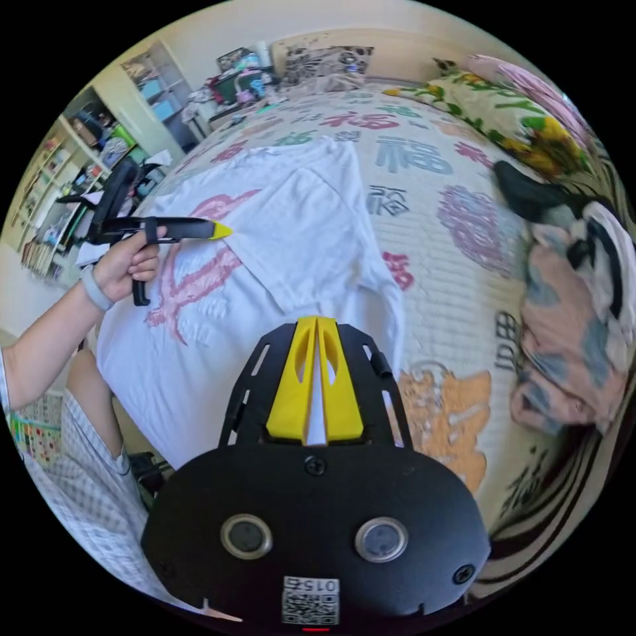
[INFO] pixel <248, 212> camera range: 26.4 centimetres
[INFO] depth reading for pixel <212, 311>: 22.0 centimetres
[INFO] far object pixel <415, 361> vs pixel <227, 276>: pixel <227, 276>
